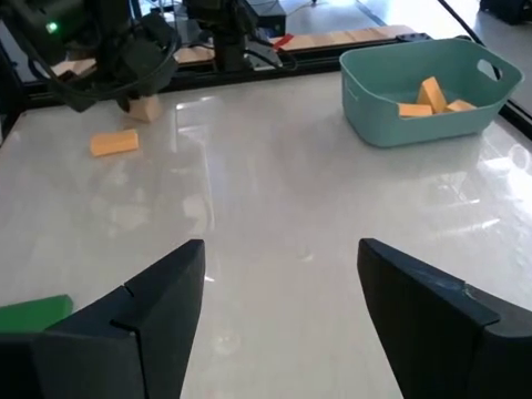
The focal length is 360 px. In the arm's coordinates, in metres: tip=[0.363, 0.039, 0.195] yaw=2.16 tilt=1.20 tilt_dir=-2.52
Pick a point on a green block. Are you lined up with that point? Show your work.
Green block: pixel (30, 316)
Going straight down, the gripper lands: below the picture
Gap right in the picture ≈ -0.216 m
Gap up in the picture ≈ 0.088 m
Picture right, in the arm's axes = (cos(yaw), sin(yaw)) = (cos(2.16), sin(2.16)) = (-0.556, 0.831)
Picture up, in the arm's axes = (-sin(yaw), cos(yaw)) = (-0.831, -0.556)
Move = gap right × picture right + gap up × picture up = -0.216 × (-0.556, 0.831) + 0.088 × (-0.831, -0.556) = (0.047, -0.228) m
New position = tip + move = (0.363, 0.039) + (0.047, -0.228) = (0.410, -0.189) m
Length of the move = √(0.047² + (-0.228)²) = 0.233 m
Lined up (within 0.02 m)? 0.233 ≥ 0.02, so no
